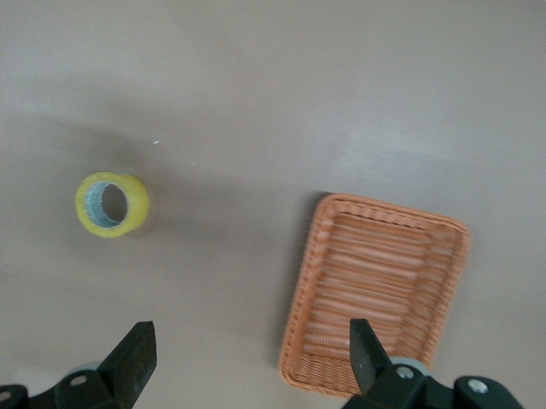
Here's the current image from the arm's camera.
1. How far does the camera sit from the spot at (35, 48)?
Somewhere near 56.4 cm.
2. I'm wondering how far the spot at (495, 73) is from the spot at (199, 112).
That's roughly 49.4 cm.
3. In three-dimensional space, how far apart are the spot at (96, 286) and the spot at (80, 273)?
About 3.9 cm apart.
4. Find the depth of the spot at (96, 286).
About 61.5 cm from the camera.
5. How far does the spot at (199, 112) lie from the point of view of this shot?
Close to 56.5 cm.
6. How far does the camera sit from the spot at (31, 48)?
Close to 56.5 cm.
7. How far off is the spot at (495, 73) from whoever took this picture?
Around 53.5 cm.
